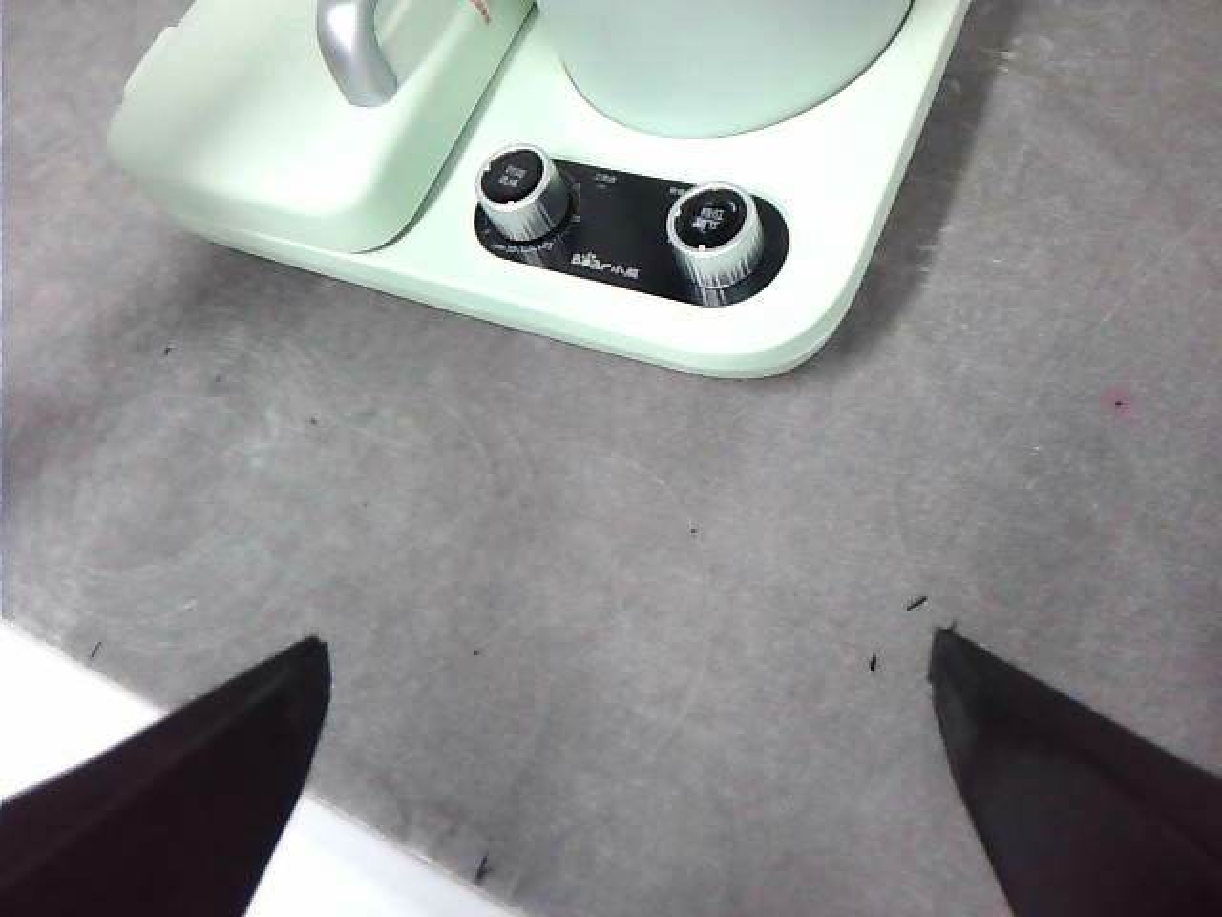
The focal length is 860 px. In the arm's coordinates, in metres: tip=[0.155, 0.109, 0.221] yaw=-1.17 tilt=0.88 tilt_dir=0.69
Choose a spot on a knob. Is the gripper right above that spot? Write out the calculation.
Knob: at (715, 230)
Going straight down, the gripper lands at: (816, 793)
Gap right in the picture ≈ -0.008 m
Gap up in the picture ≈ 0.181 m
Picture right, in the arm's axes = (cos(yaw), sin(yaw)) = (cos(-1.17), sin(-1.17)) = (0.390, -0.921)
Picture up, in the arm's axes = (-sin(yaw), cos(yaw)) = (0.921, 0.390)
Move = gap right * picture right + gap up * picture up = -0.008 * (0.390, -0.921) + 0.181 * (0.921, 0.390) = (0.164, 0.078) m
Target = tip + move = (0.155, 0.109) + (0.164, 0.078) = (0.319, 0.187) m
Length of the move = sqrt(0.164^2 + 0.078^2) = 0.182 m
Lined up (within 0.02 m)? 0.182 >= 0.02, so no
